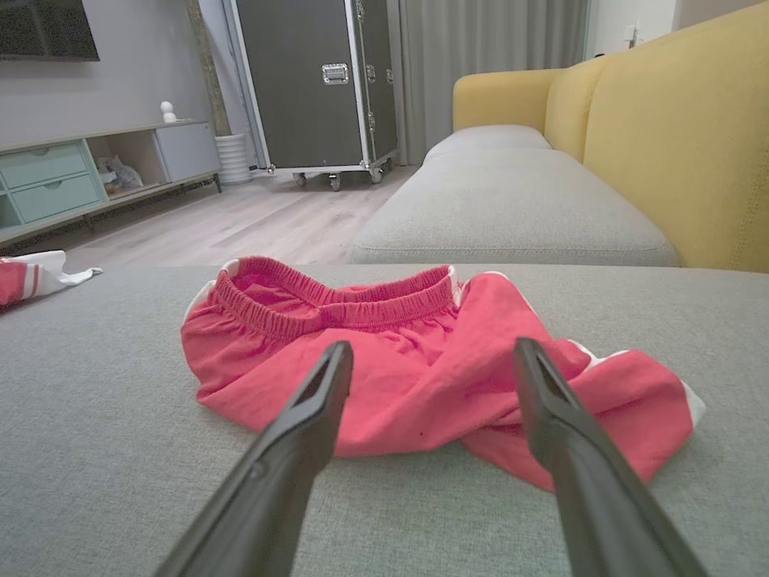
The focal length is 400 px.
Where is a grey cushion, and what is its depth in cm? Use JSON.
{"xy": [75, 455], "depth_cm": 22.7}
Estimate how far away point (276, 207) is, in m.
2.360
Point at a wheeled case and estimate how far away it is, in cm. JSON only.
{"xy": [310, 42], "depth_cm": 227.1}
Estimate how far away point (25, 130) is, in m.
1.899
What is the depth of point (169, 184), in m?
2.405
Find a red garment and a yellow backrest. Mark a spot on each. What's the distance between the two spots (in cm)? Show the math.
Red garment: pixel (431, 329), depth ≈ 26.8 cm
Yellow backrest: pixel (762, 125), depth ≈ 48.1 cm
Offset across the image ≈ 49.2 cm
Depth offset = 48.1 − 26.8 = 21.3 cm
Distance = √(offset across the image² + depth offset²) = √(49.2² + 21.3²) = 53.6 cm
